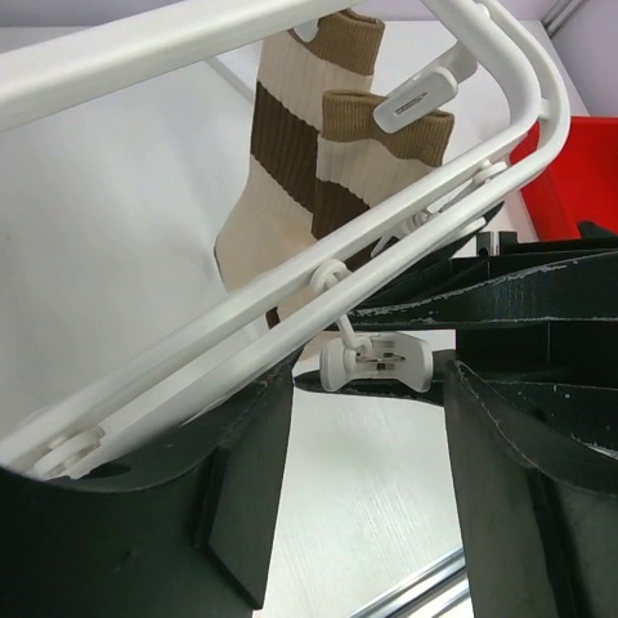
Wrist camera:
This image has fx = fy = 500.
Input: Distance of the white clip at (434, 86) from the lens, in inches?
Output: Somewhere near 7.7 in.
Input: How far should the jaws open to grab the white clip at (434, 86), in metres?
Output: Close to 0.015 m.
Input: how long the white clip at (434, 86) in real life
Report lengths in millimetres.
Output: I make the white clip at (434, 86) about 45 mm.
